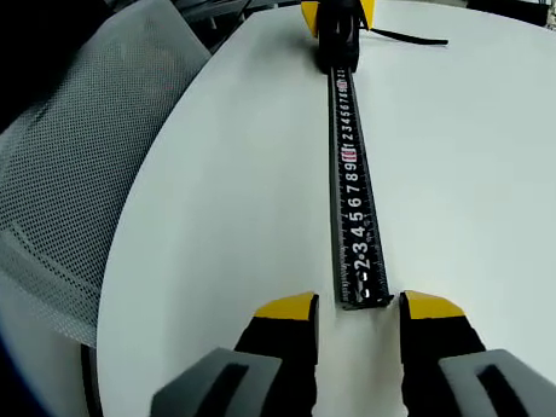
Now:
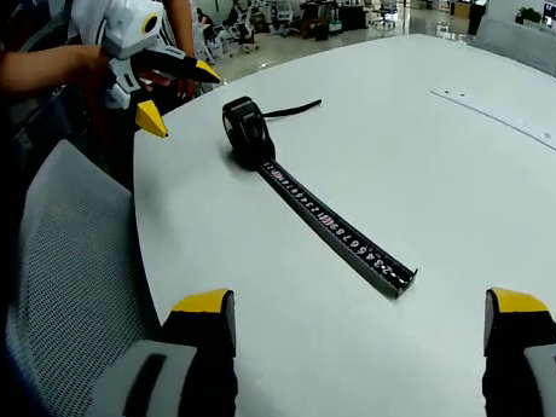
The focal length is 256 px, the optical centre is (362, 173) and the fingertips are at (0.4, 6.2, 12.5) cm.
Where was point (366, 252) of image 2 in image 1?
[359, 222]
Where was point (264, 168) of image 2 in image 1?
[333, 73]
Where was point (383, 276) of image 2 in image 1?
[349, 269]
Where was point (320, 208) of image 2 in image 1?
[355, 138]
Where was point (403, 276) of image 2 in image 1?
[373, 290]
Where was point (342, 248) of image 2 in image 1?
[336, 199]
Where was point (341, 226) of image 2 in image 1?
[358, 171]
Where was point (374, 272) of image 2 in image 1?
[341, 255]
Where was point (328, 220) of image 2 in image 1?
[351, 156]
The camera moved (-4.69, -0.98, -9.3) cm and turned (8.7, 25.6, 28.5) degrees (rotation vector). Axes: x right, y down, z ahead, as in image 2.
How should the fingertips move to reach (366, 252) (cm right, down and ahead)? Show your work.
Match in image 1: (359, 222)
Lens distortion: small
Without the rotation = (359, 222) rotated by (-8.7, -25.6, -28.5) degrees = (277, 295)
Shift in x = 277 − 366 = -89 px
Pixels from centre = 277 − 362 = -85 px
Depth = (focal length × move right − pixels from centre × move ahead) ÷ shift = (256 × (-4.69) − (-85) × (-9.3)) ÷ (-89) = (-1200.64 − 790.5) ÷ (-89) = -1991.14 ÷ (-89) = 22.4 cm
Right of the camera ≈ 0.4 cm
Down from the camera ≈ 7.1 cm
Offset = (right, down, depth) − fingertips = (0.4, 7.1, 22.4) − (0.4, 6.2, 12.5) = (0.0, 0.9, 9.9) cm
Between the fingers? no
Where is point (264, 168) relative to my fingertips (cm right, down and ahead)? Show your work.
Match in image 1: (333, 73)
Lens distortion: small
Without the rotation = (333, 73) rotated by (-8.7, -25.6, -28.5) degrees = (165, 160)
Shift in x = 165 − 264 = -99 px
Pixels from centre = 165 − 362 = -197 px
Depth = (focal length × move right − pixels from centre × move ahead) ÷ shift = (256 × (-4.69) − (-197) × (-9.3)) ÷ (-99) = (-1200.64 − 1832.1) ÷ (-99) = -3032.74 ÷ (-99) = 30.6 cm
Right of the camera ≈ -12.3 cm
Down from the camera ≈ -0.6 cm
Offset = (right, down, depth) − fingertips = (-12.3, -0.6, 30.6) − (0.4, 6.2, 12.5) = (-12.7, -6.8, 18.1) cm
Between the fingers? no
